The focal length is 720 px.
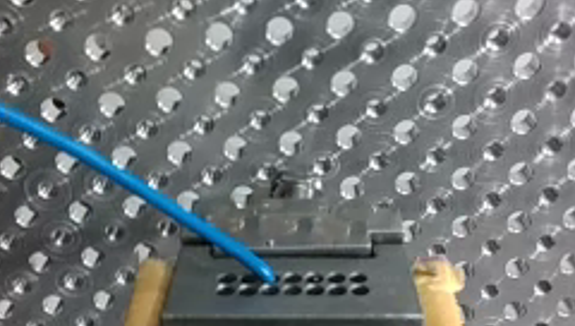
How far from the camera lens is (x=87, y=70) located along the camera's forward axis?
0.792ft

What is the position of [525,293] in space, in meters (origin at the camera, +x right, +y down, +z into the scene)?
(0.092, 0.050, 0.278)

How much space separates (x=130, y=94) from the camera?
9.64 inches

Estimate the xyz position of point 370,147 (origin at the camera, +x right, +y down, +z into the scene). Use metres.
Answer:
(0.029, -0.005, 0.252)

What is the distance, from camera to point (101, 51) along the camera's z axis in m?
0.239

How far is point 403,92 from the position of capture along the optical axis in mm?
244

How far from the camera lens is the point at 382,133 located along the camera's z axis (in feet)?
0.821

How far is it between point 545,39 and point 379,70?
0.054 m

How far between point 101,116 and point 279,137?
0.061 meters

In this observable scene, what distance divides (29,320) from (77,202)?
0.193ft

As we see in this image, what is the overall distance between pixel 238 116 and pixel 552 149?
11.0cm

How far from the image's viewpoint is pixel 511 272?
27.6cm

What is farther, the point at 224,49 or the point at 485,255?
the point at 485,255

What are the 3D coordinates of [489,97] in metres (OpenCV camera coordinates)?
(0.068, -0.022, 0.245)

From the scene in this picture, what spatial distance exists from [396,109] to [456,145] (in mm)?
26

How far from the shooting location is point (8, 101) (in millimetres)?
246

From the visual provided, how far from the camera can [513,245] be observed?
26.9 centimetres

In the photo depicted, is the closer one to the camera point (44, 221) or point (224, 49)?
point (224, 49)

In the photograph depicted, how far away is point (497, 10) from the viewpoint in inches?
9.13

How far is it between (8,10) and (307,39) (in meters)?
0.096

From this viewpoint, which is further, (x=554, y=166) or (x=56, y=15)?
(x=554, y=166)
